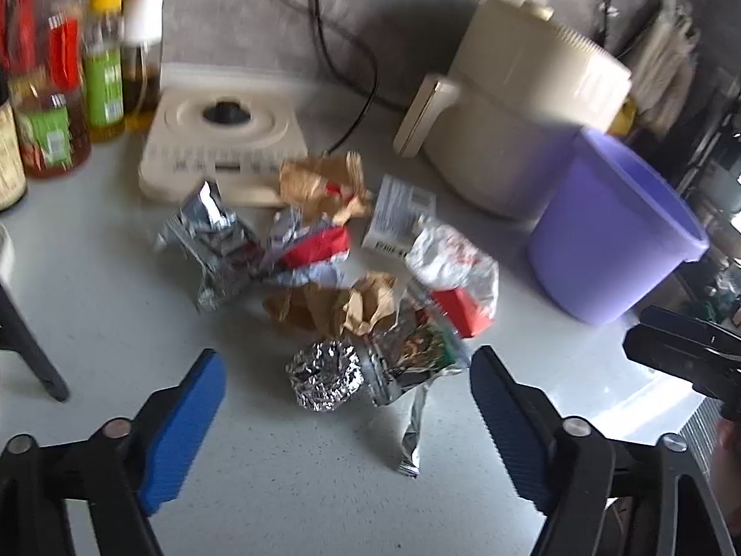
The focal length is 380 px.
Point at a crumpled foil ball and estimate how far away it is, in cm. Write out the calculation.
Pixel: (325, 374)
Edge pixels: (292, 388), (360, 362)
Size in pixels = √((360 - 292)² + (388 - 362)²) = 73 px
Actual size ≈ 4.3 cm
Depth = focal length · actual size / size in pixels = 380 · 4.3 / 73 = 22.4 cm
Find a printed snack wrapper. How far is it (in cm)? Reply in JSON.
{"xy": [417, 352], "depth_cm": 22.9}
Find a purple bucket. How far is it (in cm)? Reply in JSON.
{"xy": [614, 235], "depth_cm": 28.3}
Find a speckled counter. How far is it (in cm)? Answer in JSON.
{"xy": [285, 524], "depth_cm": 17.4}
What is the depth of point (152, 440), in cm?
6.8
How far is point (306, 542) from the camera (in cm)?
16.9
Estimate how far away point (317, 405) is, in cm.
21.4
